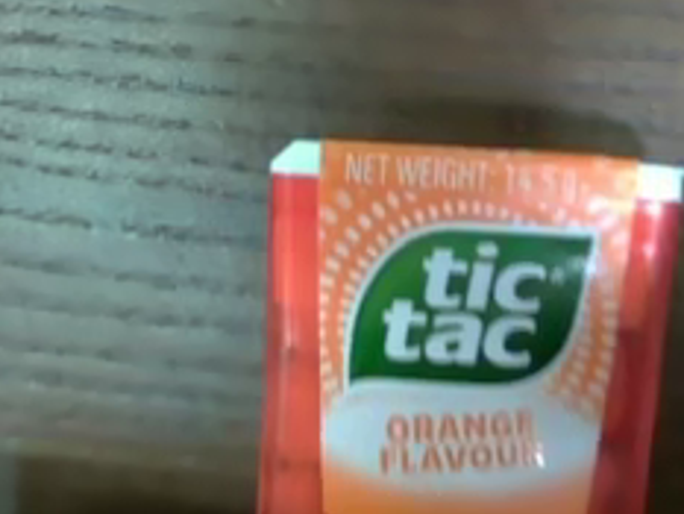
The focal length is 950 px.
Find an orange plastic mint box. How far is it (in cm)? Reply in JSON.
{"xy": [468, 262], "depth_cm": 8.2}
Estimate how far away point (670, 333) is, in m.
0.100
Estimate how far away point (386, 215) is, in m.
0.082
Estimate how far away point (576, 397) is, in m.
0.083
